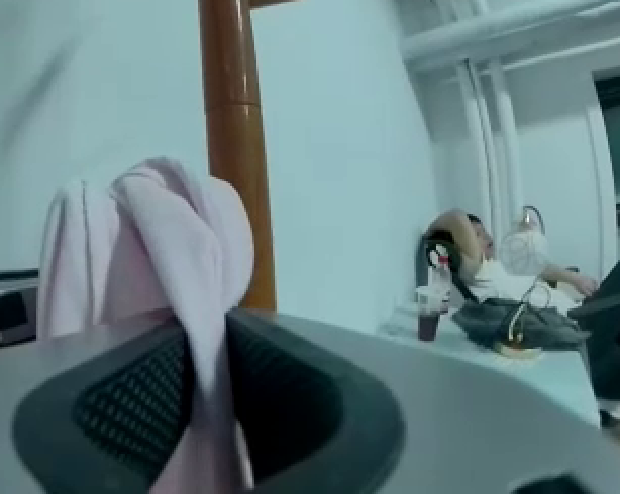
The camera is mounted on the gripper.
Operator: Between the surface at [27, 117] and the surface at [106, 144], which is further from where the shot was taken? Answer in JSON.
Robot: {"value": "surface at [106, 144]"}
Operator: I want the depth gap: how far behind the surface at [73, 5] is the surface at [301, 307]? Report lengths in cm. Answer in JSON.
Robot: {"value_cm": 44.1}
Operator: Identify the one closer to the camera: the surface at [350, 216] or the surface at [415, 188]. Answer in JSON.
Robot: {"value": "surface at [350, 216]"}
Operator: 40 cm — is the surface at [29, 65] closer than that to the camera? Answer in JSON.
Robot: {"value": true}
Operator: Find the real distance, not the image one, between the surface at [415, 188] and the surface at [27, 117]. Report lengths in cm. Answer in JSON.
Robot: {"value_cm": 134.1}
